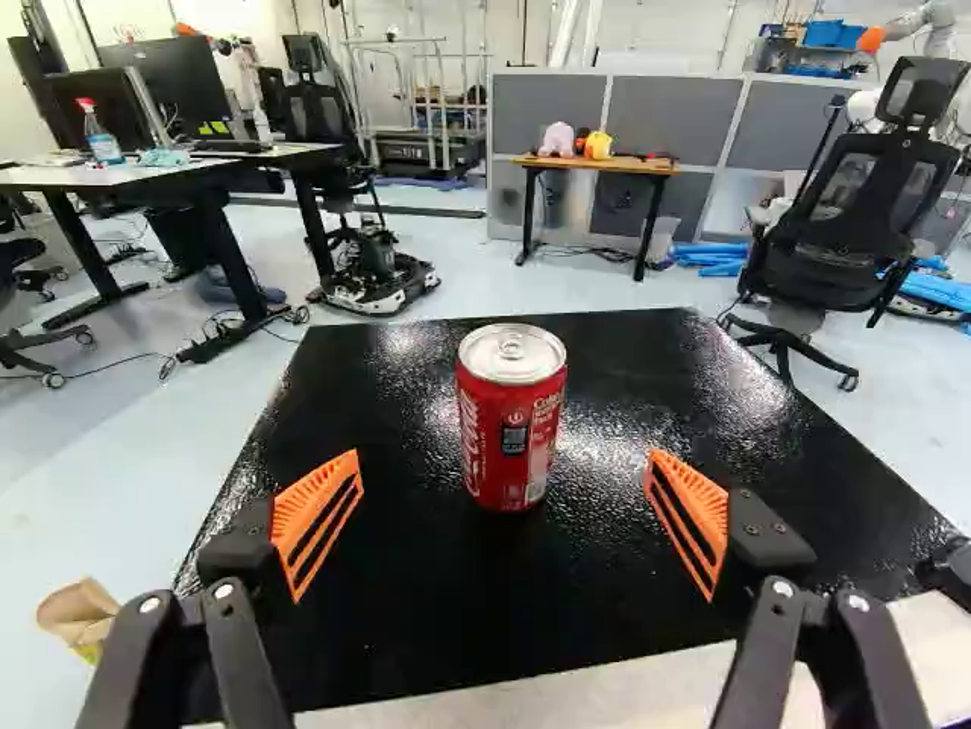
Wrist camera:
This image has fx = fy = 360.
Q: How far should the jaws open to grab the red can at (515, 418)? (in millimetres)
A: roughly 53 mm
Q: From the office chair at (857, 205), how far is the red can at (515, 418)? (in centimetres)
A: roughly 173.1 cm
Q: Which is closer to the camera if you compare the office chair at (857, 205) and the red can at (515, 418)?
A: the red can
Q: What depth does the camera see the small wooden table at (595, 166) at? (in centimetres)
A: roughly 218.8 cm
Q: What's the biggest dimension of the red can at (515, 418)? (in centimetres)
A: roughly 11.5 cm
